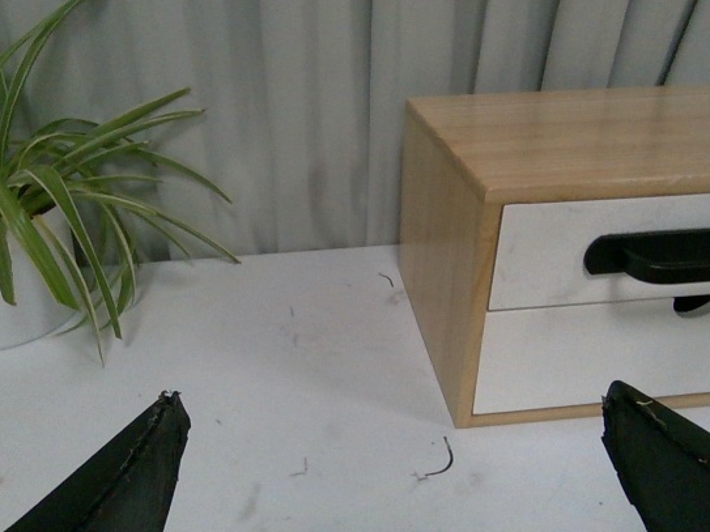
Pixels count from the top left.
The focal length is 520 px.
Identify whichever of the spot at pixel [670, 37] and the spot at pixel [64, 207] lies farther from the camera.
spot at pixel [670, 37]
Straight-line distance, the spot at pixel [126, 362] to the handle at [672, 255] (metres)? Number only.
0.449
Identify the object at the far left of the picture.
It is a potted plant with long, thin green leaves.
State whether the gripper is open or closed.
The gripper is open.
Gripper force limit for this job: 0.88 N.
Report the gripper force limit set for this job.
The gripper force limit is 0.88 N.
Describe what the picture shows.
A wooden cabinet with white drawer fronts and black handles sits on a marked white surface across from a leafy potted plant, with a pale curtain behind them and two dark gripper fingers in the foreground.
Less than 0.1 metres from the camera: is that where the handle at [672, 255] is?
Nope.
Camera distance of the spot at pixel [192, 254] (metres)? Number only.
0.637
